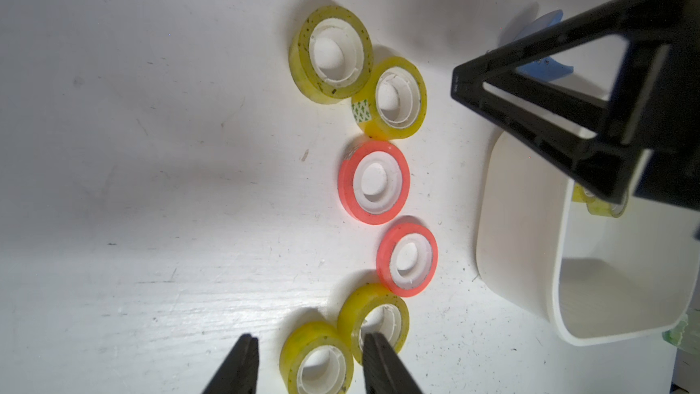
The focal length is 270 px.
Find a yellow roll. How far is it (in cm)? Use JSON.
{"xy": [332, 24], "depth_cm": 15.8}
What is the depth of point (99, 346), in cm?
13.6
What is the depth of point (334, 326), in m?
0.188
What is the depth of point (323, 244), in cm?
17.9
